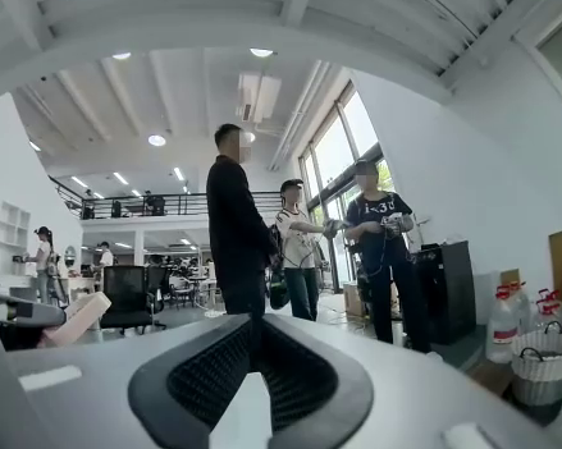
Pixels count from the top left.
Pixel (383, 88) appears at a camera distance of 2.69 metres.
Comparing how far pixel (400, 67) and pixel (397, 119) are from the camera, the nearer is pixel (400, 67).
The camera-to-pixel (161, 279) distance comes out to 2.59 metres.
